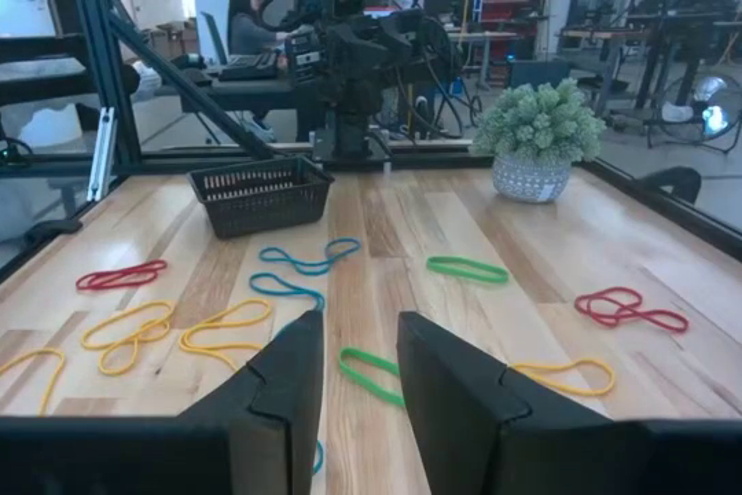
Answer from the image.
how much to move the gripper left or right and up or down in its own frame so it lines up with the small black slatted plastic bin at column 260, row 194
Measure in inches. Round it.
left: 3, down: 2
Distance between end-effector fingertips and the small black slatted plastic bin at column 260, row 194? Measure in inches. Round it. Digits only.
16
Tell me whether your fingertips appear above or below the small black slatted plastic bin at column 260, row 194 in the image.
below
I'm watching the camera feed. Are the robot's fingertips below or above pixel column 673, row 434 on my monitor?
above
